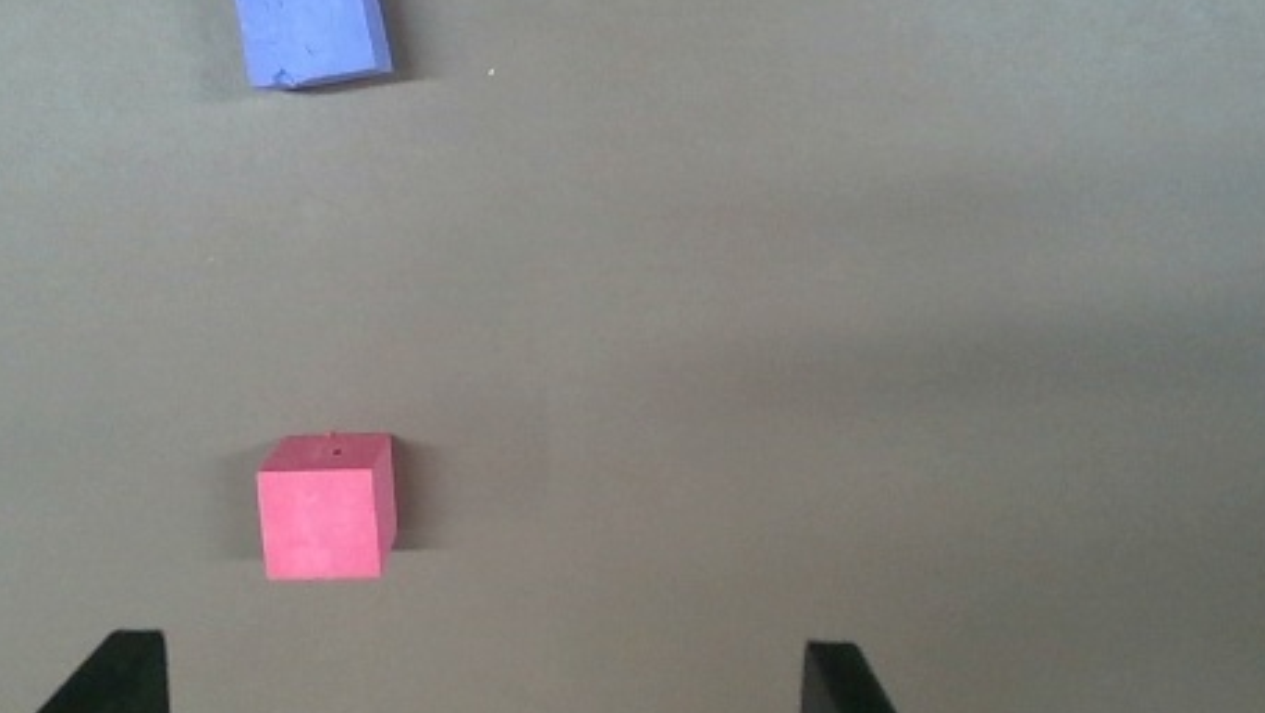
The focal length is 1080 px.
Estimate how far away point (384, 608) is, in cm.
61.9
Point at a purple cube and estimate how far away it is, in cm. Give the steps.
Pixel: (309, 18)
Edge pixels: (240, 34), (384, 5)
Apparent size = sqrt((384 - 240)**2 + (34 - 5)**2) = 147 px
Actual size ~ 7.1 cm
Distance = focal length * actual size / apparent size = 1080 * 7.1 / 147 = 52.2 cm
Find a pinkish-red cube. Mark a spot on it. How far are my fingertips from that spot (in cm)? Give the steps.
Where the fingertips would meet: pixel (487, 701), depth ~ 16.4 cm
Pinkish-red cube: pixel (325, 509), depth ~ 54.8 cm
Forward = object depth - fingertip depth = 54.8 - 16.4 = 38.4 cm
Right of the fingertips ~ -10.7 cm
Down from the fingertips ~ 4.7 cm
Straight-line distance = sqrt(forward**2 + right**2 + down**2) = sqrt(38.4**2 + (-10.7)**2 + 4.7**2) = 40.1 cm
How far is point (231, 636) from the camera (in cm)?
62.2
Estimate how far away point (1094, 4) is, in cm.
56.0
